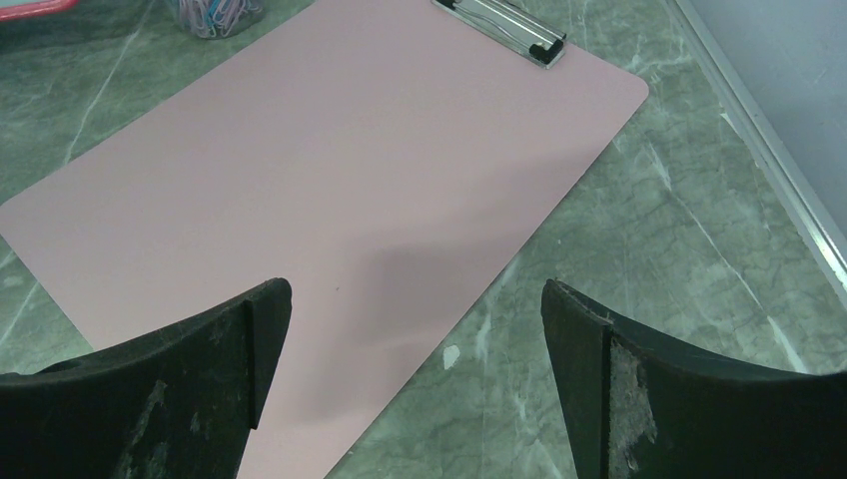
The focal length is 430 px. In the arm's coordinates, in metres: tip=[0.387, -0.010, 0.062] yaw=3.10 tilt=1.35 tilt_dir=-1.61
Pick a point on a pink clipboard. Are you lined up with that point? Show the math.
Pink clipboard: at (357, 167)
Spot straight below the gripper: (416, 334)
Offset right in the image ≈ -0.035 m
Offset up in the image ≈ 0.093 m
Image right, in the arm's axes = (cos(yaw), sin(yaw)) = (cos(3.10), sin(3.10)) = (-0.999, 0.042)
Image up, in the arm's axes = (-sin(yaw), cos(yaw)) = (-0.042, -0.999)
Move = offset right · image right + offset up · image up = -0.035 · (-0.999, 0.042) + 0.093 · (-0.042, -0.999) = (0.031, -0.094) m
New position = tip + move = (0.387, -0.010) + (0.031, -0.094) = (0.418, -0.104) m
Distance to move = √(0.031² + (-0.094)²) = 0.099 m
Lined up (within 0.02 m)? 0.099 ≥ 0.02, so no
